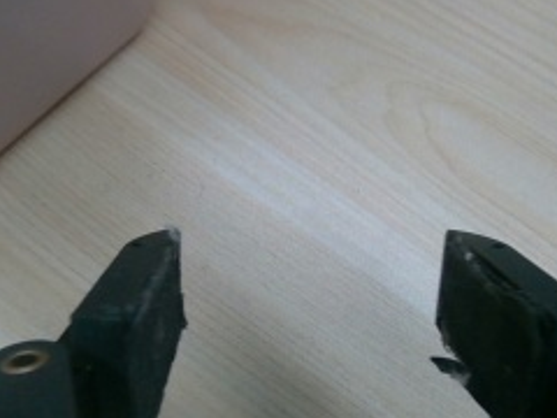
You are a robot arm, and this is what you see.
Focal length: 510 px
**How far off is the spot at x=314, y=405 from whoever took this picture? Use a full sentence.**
The spot at x=314, y=405 is at a depth of 5.3 inches.

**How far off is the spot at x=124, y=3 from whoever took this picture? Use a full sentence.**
The spot at x=124, y=3 is at a depth of 6.3 inches.

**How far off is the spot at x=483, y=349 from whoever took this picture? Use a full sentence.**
The spot at x=483, y=349 is at a depth of 3.2 inches.

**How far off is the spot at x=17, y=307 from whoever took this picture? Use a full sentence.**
The spot at x=17, y=307 is at a depth of 5.3 inches.

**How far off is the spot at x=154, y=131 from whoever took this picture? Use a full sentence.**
The spot at x=154, y=131 is at a depth of 6.4 inches.

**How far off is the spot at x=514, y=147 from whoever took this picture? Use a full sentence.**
The spot at x=514, y=147 is at a depth of 7.1 inches.

